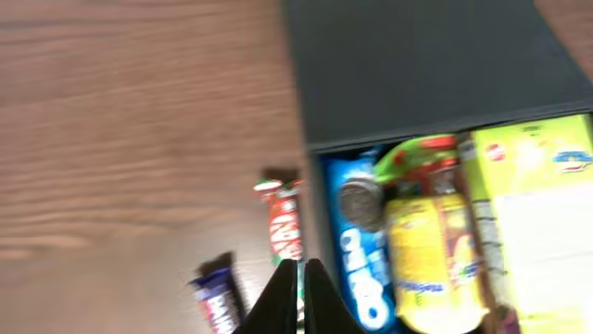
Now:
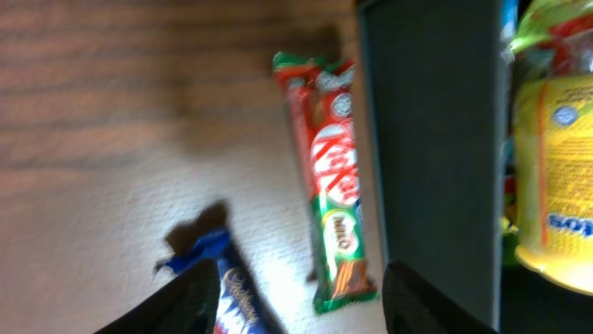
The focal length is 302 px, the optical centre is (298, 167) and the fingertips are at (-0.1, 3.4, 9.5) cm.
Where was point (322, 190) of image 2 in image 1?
[277, 251]
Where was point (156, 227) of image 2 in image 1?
[192, 263]
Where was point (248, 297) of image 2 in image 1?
[236, 310]
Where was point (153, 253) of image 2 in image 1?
[188, 277]
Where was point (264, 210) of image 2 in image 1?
[251, 261]
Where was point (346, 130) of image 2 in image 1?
[292, 218]
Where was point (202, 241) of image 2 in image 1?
[214, 273]
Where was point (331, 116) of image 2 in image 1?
[283, 210]
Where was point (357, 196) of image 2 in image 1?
[300, 256]
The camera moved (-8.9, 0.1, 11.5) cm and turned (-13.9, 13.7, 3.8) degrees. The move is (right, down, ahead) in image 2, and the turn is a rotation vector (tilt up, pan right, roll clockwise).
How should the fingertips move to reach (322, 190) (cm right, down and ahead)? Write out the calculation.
In image 1: (277, 251)
Lens distortion: small
With the camera's turn undone = (277, 251) rotated by (13.9, -13.7, -3.8) degrees = (207, 181)
Parallax in x = 207 - 322 = -115 px
Pixels from centre = 207 - 298 = -91 px
Depth = (focal length × move right - pixels from centre × move ahead) / parallax = (302 × (-8.9) - (-91) × 11.5) / (-115) = (-2687.8 - (-1046.5)) / (-115) = -1641.3 / (-115) = 14.3 cm
Right of the camera = (x - centre x) × depth / focal length = (322 - 298) × 14.3 / 302 = 1.1 cm
Down from the camera = (y - centre y) × depth / focal length = (190 - 167) × 14.3 / 302 = 1.1 cm
From the fingertips = (right, down, depth) - fingertips = (1.1, 1.1, 14.3) - (-0.1, 3.4, 9.5) = (1.2, -2.3, 4.8) cm
If I closed now, would that point be between the fingertips? no
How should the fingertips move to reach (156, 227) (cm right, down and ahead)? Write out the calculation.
In image 1: (192, 263)
Lens distortion: small
With the camera's turn undone = (192, 263) rotated by (13.9, -13.7, -3.8) degrees = (115, 203)
Parallax in x = 115 - 156 = -41 px
Pixels from centre = 115 - 298 = -183 px
Depth = (focal length × move right - pixels from centre × move ahead) / parallax = (302 × (-8.9) - (-183) × 11.5) / (-41) = (-2687.8 - (-2104.5)) / (-41) = -583.3 / (-41) = 14.2 cm
Right of the camera = (x - centre x) × depth / focal length = (156 - 298) × 14.2 / 302 = -6.7 cm
Down from the camera = (y - centre y) × depth / focal length = (227 - 167) × 14.2 / 302 = 2.8 cm
From the fingertips = (right, down, depth) - fingertips = (-6.7, 2.8, 14.2) - (-0.1, 3.4, 9.5) = (-6.6, -0.6, 4.7) cm
If I closed now, would that point be between the fingertips? no
